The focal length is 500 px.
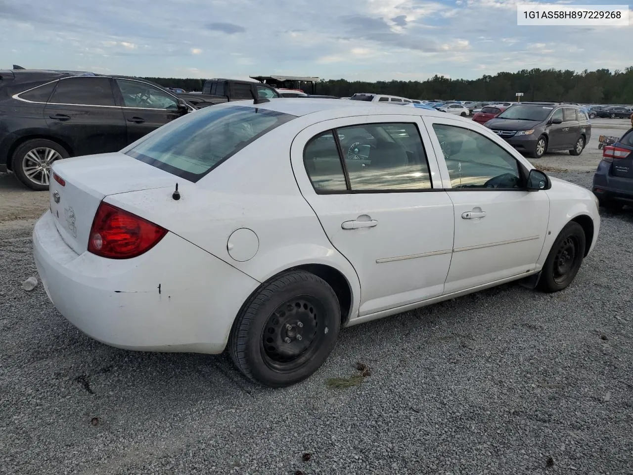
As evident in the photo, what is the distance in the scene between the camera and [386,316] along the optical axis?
3752 millimetres

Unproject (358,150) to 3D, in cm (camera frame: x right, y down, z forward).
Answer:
(26, -54, 310)

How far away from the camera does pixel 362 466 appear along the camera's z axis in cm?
232

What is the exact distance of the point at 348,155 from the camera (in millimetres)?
3039

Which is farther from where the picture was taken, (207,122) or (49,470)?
(207,122)

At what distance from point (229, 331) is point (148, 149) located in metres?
1.44

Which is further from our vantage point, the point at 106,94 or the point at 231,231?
the point at 106,94

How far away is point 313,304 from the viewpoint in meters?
2.88

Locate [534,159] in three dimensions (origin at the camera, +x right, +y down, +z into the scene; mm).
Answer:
(6535, -2331, 14977)

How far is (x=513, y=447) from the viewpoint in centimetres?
251

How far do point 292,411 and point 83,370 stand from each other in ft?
4.17

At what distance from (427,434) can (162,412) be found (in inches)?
54.4

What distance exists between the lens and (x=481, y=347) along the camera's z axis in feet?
11.6

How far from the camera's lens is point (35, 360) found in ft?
9.91

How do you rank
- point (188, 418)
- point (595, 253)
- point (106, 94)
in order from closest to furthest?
point (188, 418) < point (595, 253) < point (106, 94)

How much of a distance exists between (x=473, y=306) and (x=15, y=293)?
3.72 meters

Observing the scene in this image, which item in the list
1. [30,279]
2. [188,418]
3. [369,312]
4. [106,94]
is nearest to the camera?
[188,418]

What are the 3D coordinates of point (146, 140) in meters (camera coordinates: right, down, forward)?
(-1.19, -0.68, 3.50)

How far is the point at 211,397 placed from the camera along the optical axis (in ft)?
9.14

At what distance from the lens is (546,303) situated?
434 centimetres

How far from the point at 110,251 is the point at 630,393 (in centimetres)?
309

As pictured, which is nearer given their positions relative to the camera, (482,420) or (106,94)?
(482,420)

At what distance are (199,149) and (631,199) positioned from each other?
23.0 ft
